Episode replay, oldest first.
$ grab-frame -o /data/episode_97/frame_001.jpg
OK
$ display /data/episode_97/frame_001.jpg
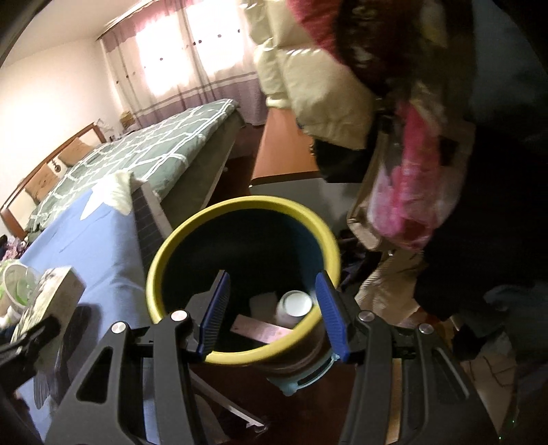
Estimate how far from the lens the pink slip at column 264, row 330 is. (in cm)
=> 34.5 centimetres.
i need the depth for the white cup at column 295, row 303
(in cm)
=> 34.2 centimetres.
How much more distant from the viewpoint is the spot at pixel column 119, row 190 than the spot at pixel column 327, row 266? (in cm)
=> 12.7 centimetres.
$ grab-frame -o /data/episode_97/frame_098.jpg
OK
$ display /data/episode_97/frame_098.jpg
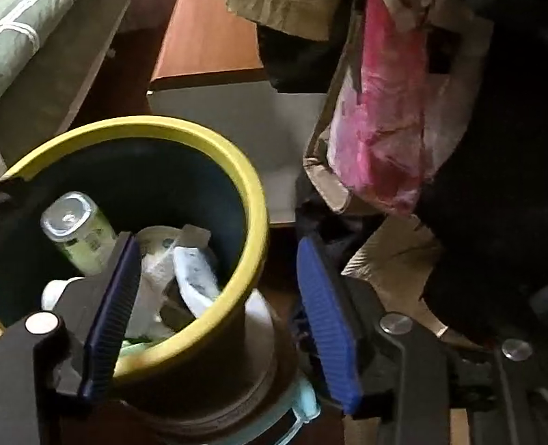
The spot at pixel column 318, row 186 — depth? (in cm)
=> 34.9 centimetres.
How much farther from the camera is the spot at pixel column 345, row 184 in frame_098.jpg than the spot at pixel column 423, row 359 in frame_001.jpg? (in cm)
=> 23.3 centimetres.
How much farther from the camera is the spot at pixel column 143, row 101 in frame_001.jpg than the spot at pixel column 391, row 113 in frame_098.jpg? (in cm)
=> 221.4 centimetres.
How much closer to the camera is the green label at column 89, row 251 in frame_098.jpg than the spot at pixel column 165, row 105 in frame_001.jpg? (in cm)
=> 217.3 centimetres.
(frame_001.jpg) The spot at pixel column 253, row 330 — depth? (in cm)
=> 34.8 centimetres.
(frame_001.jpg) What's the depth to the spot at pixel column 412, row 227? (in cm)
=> 16.7 centimetres.
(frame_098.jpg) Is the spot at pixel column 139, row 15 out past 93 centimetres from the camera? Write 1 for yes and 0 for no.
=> 1
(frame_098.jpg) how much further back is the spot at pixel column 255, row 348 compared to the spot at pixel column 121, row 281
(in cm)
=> 37.7 centimetres.
